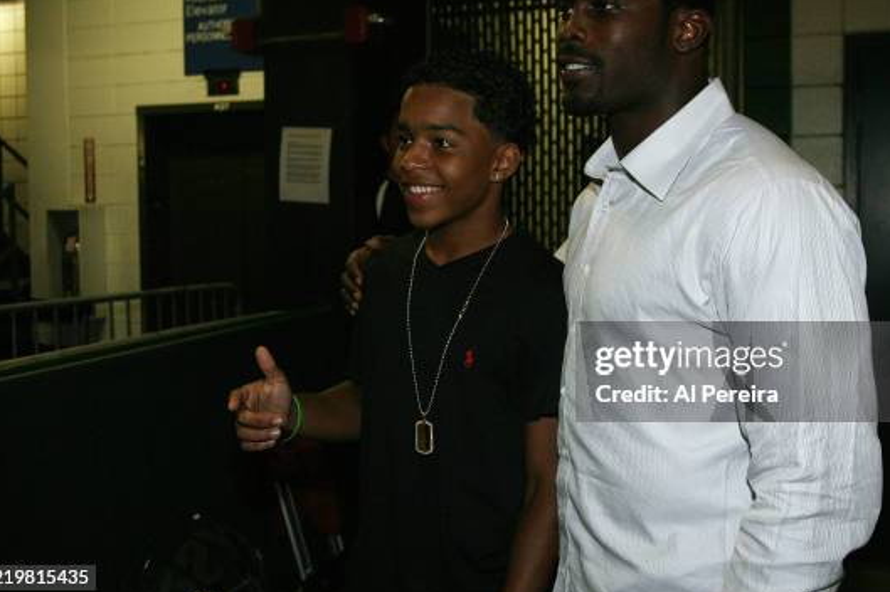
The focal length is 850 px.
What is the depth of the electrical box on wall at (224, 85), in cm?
663.3
